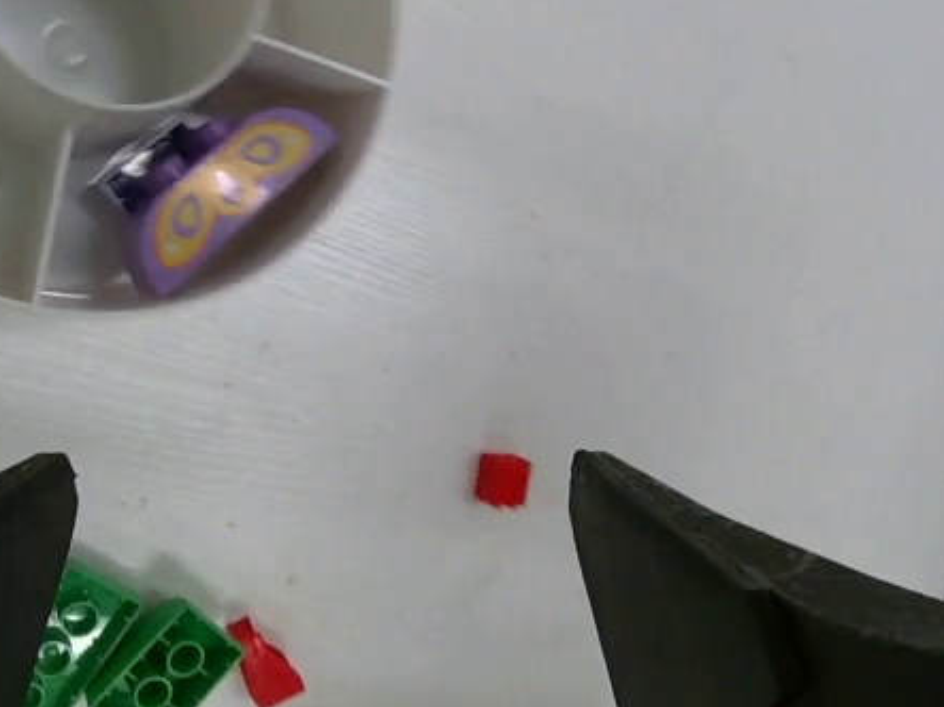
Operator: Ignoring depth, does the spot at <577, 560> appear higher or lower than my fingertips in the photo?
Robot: Lower.
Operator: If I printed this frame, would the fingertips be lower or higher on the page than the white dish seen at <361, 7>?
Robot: Lower.
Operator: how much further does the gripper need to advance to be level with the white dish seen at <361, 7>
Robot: 13.0 cm.
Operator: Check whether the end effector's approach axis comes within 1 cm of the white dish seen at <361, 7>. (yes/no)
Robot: No.
